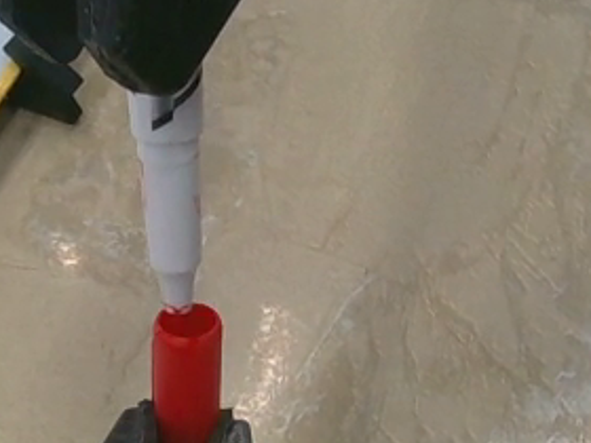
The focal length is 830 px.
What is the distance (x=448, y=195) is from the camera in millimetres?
319

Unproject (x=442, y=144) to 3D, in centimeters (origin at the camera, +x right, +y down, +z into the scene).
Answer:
(5.7, -2.9, 33.2)

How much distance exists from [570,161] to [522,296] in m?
0.062

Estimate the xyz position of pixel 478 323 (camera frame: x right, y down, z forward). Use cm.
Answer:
(6.3, 3.6, 29.2)

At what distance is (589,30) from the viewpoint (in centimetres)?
36.0

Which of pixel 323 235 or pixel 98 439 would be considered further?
pixel 323 235

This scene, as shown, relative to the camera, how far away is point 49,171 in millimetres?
330

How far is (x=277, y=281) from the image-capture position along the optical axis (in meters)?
0.301

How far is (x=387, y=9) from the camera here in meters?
0.370

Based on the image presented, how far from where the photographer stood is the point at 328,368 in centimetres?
28.4

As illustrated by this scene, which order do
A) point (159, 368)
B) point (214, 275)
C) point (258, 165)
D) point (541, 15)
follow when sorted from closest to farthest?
point (159, 368) < point (214, 275) < point (258, 165) < point (541, 15)

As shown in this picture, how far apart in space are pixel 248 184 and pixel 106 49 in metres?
0.237

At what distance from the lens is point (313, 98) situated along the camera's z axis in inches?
13.61

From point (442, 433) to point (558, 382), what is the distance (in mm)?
44

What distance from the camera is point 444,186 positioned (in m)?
0.322

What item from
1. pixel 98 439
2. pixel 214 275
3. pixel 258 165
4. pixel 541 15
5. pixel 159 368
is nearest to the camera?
pixel 159 368

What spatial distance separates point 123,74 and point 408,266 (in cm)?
22.4

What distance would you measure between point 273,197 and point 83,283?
0.080 metres

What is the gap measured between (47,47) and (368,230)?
221mm

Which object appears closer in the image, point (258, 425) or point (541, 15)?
point (258, 425)

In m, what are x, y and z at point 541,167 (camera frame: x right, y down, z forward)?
(0.093, -0.020, 0.325)

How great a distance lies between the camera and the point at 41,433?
273 mm

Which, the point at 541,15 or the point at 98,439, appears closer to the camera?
the point at 98,439
